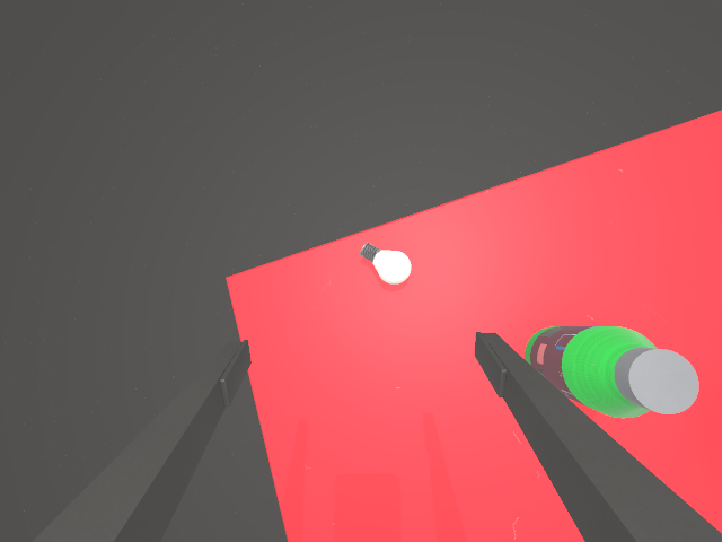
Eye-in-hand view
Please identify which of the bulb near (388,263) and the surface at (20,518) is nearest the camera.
The bulb near (388,263), it seems.
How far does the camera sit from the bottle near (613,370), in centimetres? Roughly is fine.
Depth: 19 centimetres.
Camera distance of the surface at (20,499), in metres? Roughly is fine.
Somewhere near 1.29 metres.
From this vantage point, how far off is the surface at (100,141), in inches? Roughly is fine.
The surface at (100,141) sits about 58 inches away.
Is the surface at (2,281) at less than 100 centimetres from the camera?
no
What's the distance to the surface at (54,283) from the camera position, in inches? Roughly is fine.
The camera is 55 inches from the surface at (54,283).
